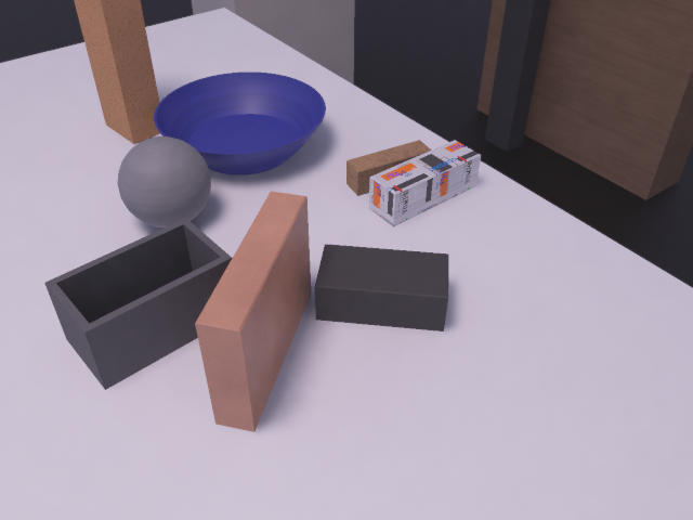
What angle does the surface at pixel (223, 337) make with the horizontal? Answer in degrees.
90
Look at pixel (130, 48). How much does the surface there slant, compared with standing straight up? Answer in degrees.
0
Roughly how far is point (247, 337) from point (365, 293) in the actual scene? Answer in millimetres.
90
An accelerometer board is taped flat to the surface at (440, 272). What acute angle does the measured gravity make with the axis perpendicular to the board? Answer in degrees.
0
